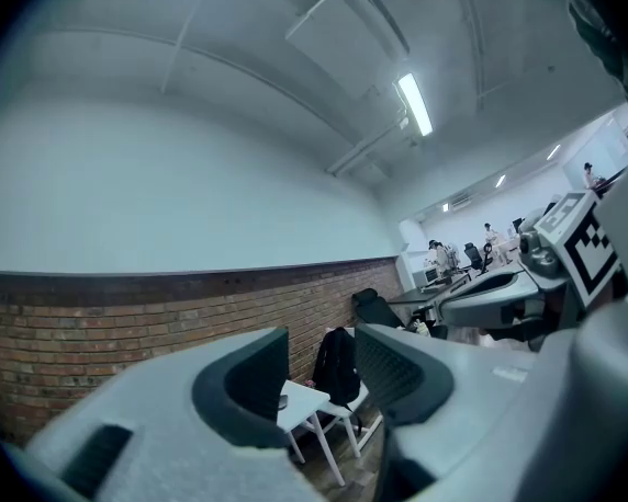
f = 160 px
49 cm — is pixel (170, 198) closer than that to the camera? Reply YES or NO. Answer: NO
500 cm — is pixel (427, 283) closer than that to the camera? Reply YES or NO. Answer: YES
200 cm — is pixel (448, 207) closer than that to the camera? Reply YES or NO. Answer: NO
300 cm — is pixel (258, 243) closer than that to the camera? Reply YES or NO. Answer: YES
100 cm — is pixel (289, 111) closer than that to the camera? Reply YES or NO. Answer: NO
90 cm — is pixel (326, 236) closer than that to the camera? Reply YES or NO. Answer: NO
